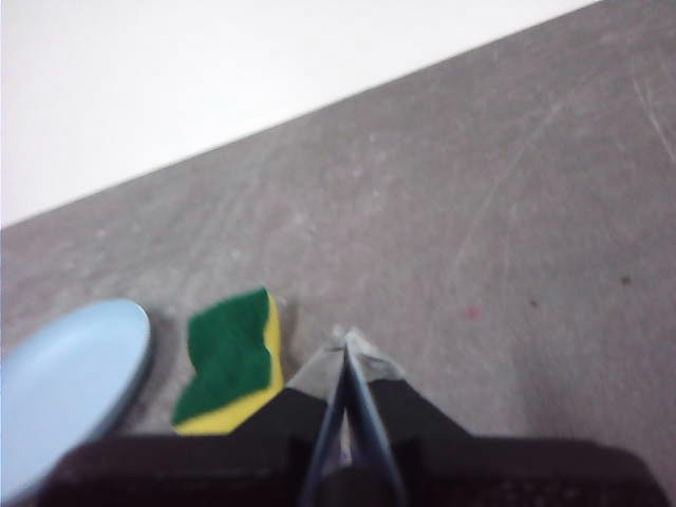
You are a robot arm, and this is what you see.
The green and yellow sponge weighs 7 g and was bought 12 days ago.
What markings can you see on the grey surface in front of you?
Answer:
It has faint pale streaks and a few small spots, one of them reddish.
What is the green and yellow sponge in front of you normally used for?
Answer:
Scrubbing and cleaning
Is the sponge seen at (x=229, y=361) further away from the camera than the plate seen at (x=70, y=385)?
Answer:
No
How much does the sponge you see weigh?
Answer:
The sponge weighs 7 g.
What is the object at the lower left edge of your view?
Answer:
A light blue plate
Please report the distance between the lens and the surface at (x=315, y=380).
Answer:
9.9 cm
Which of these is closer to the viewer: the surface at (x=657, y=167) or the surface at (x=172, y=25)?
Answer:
The surface at (x=657, y=167)
